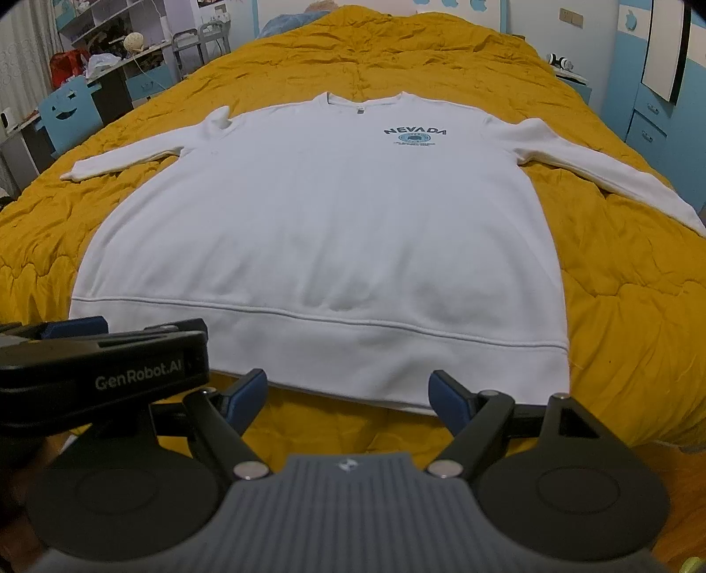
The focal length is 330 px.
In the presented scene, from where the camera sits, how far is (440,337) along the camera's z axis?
205mm

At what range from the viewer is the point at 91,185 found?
0.447 metres

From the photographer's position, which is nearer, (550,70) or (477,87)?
(477,87)

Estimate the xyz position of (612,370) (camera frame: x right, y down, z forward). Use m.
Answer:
(0.185, 0.054, 0.175)

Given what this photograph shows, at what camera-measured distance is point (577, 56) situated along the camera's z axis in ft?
4.240

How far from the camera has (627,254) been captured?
0.244 meters

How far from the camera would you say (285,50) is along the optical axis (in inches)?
43.50

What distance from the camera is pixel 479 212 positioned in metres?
0.259

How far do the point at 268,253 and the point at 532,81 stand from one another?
1057 mm

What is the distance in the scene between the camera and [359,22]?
3.852 ft

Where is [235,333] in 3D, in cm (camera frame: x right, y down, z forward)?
(-8.0, 2.7, 21.7)

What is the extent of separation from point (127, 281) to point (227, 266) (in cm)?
10.5

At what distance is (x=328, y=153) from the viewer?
37.7cm

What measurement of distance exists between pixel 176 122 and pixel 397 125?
1.777 feet

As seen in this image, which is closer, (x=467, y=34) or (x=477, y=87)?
(x=477, y=87)

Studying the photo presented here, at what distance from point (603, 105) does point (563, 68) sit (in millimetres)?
530

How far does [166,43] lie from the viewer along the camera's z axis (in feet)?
4.306

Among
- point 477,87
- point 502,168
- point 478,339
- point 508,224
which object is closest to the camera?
point 478,339

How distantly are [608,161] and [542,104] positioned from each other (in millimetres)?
357

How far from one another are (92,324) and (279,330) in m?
0.126

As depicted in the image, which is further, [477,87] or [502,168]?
[477,87]

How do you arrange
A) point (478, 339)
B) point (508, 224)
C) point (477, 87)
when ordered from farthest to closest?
point (477, 87) > point (508, 224) > point (478, 339)

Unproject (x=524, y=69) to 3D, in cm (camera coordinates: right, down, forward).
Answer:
(66.2, -85.9, 91.1)
